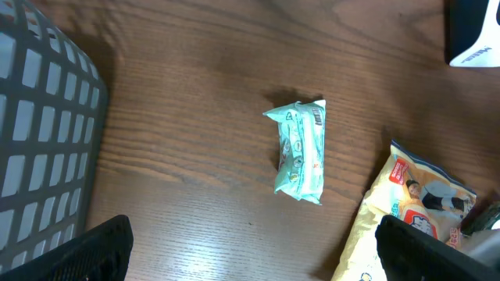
Can you tell how far the small teal pack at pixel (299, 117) is from the camera?
A) 28.1 cm B) 11.6 cm C) 18.0 cm
A
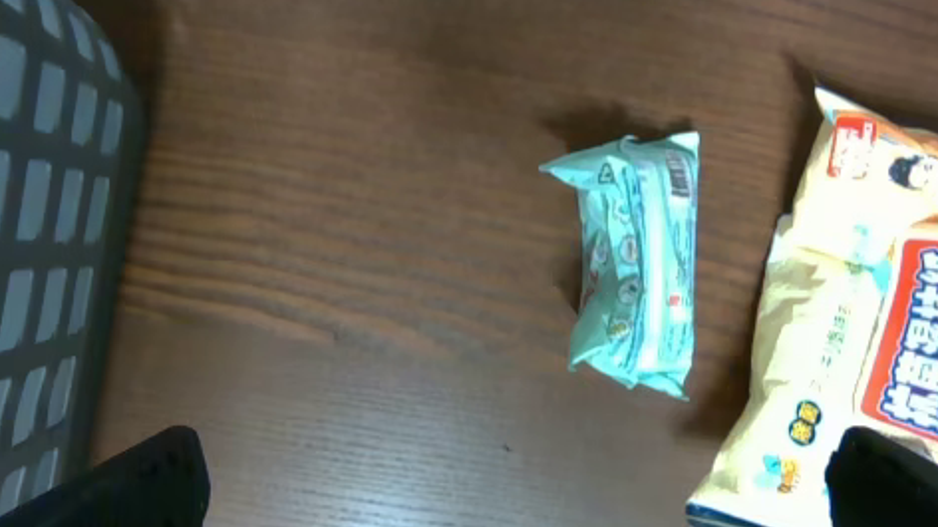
Can you tell how far the small teal pack at pixel (632, 177) is from the camera?
A) 28.0 cm B) 15.4 cm
A
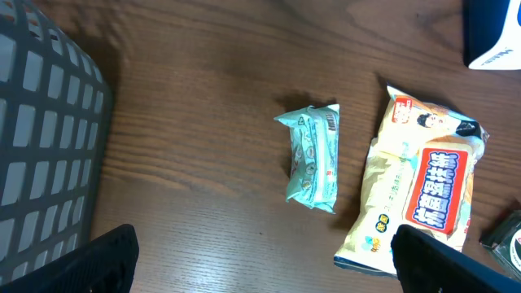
Can you tell how far the small teal pack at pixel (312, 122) is from the camera?
A) 7.4 cm B) 14.5 cm C) 28.1 cm D) 54.5 cm
C
